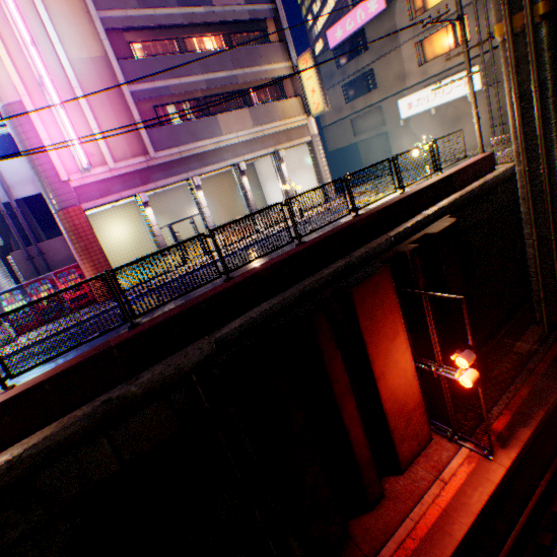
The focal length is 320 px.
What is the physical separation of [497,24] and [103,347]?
47.9 feet

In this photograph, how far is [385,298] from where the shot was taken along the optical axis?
28.4 ft

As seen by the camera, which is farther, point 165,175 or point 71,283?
point 165,175

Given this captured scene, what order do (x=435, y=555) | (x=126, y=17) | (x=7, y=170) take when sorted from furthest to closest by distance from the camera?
(x=7, y=170) > (x=126, y=17) > (x=435, y=555)

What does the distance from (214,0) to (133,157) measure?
31.7ft

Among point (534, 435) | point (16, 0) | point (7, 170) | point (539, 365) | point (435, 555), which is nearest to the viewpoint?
point (435, 555)

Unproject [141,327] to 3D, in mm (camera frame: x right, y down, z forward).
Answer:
(-2779, 969, 6610)

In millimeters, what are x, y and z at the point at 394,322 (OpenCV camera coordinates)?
(3145, 1161, 8923)

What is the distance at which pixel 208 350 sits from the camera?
680cm

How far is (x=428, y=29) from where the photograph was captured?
853 inches

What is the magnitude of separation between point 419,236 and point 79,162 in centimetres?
1349

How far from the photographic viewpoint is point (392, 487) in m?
9.41

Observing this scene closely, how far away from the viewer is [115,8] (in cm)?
1420

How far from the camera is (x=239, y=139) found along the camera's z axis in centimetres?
1811

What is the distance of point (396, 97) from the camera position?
25.6 meters

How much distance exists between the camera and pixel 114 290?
6490mm

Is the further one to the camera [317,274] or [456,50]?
[456,50]

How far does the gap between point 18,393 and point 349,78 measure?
31768mm

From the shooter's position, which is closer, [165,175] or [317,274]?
[317,274]

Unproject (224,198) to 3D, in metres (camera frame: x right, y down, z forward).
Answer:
(-4.35, -6.54, 25.92)

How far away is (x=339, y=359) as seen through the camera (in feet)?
26.0

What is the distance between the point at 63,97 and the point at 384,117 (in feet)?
77.0

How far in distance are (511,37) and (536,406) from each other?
1148 centimetres
